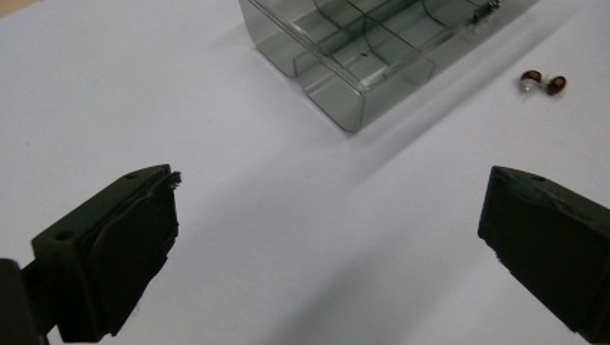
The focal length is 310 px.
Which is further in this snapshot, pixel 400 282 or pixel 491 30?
pixel 491 30

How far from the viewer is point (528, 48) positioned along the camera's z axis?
0.22 metres

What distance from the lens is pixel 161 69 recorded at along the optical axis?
0.24m

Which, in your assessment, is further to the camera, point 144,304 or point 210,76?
point 210,76

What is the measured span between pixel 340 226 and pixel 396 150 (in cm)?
6.0

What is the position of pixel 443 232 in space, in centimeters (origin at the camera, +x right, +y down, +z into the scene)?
(7.4, 3.2, 16.7)

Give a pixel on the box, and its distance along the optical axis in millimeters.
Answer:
(360, 49), 226 millimeters

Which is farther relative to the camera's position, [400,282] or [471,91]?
[471,91]

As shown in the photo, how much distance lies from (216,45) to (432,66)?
0.531ft

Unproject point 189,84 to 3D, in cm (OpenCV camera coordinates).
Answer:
(-8.5, -6.5, 22.9)

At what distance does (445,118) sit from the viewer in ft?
0.66

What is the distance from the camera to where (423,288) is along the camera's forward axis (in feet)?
0.51

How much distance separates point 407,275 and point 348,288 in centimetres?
3.1

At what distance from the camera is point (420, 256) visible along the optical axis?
16.3 cm

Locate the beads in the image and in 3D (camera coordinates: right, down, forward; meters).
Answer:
[557,85], at (0.158, -0.055, 0.194)

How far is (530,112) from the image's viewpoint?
0.20m

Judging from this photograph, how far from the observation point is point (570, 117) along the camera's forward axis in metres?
0.19

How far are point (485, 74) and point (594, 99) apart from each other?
6.6 cm

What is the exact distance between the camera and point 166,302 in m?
0.16
